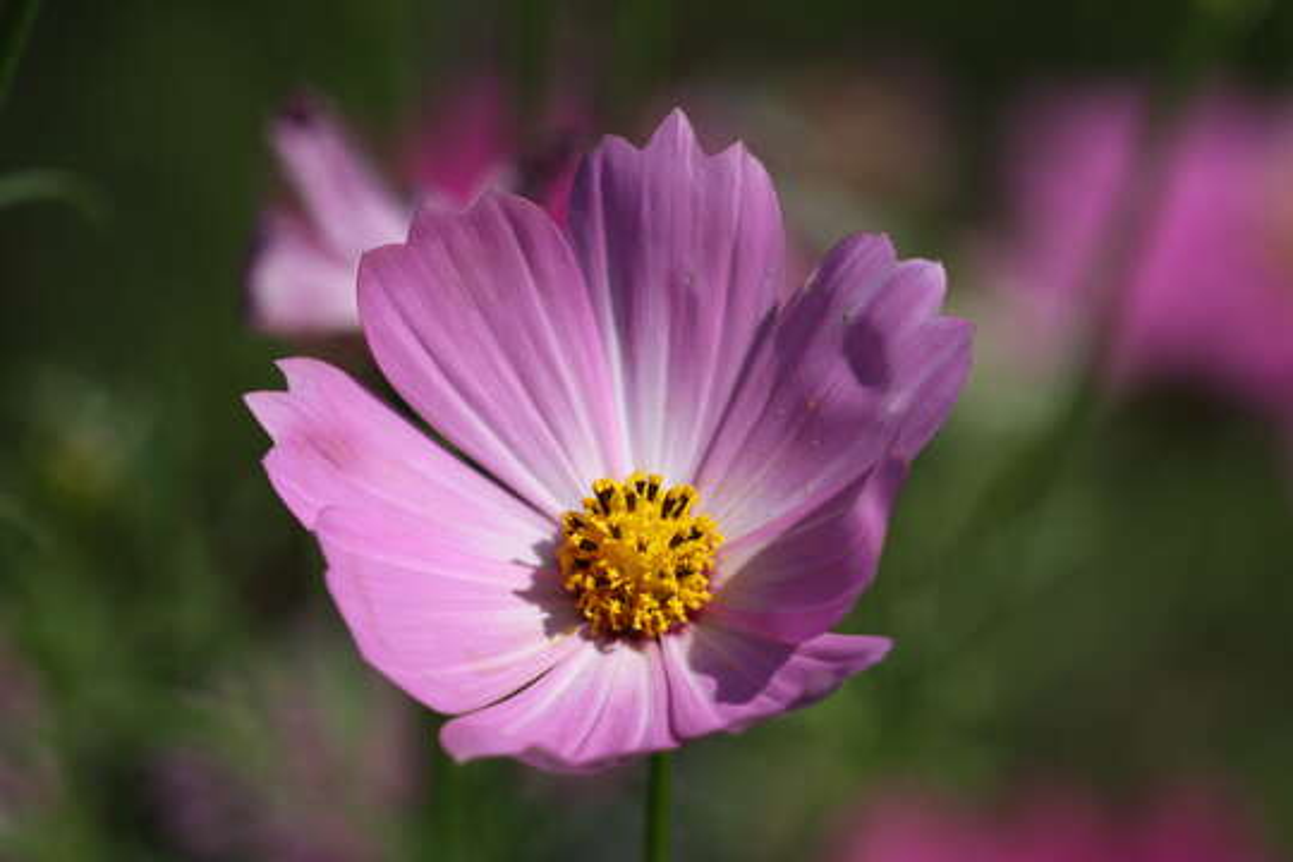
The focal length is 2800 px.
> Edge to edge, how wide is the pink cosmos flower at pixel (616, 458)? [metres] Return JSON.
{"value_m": 0.062}
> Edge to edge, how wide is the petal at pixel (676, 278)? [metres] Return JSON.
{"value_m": 0.018}
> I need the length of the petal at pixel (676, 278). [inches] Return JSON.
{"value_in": 1.3}
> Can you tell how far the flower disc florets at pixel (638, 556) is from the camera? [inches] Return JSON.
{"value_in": 10.2}
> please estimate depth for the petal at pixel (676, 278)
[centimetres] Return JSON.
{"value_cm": 26.0}
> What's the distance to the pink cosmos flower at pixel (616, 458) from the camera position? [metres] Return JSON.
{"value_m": 0.273}
